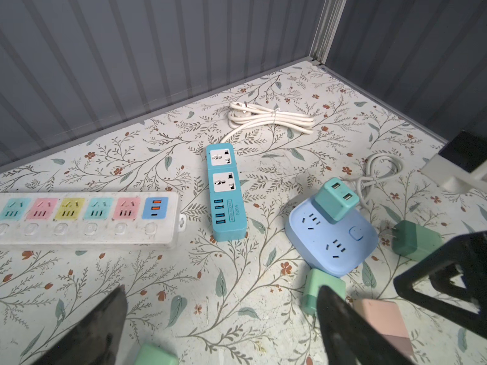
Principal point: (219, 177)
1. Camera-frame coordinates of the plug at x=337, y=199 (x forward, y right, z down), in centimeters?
(25.7, 14.3, 2.3)
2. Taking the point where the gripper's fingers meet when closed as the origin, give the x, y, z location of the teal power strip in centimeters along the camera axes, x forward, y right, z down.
(20.6, 1.1, -0.8)
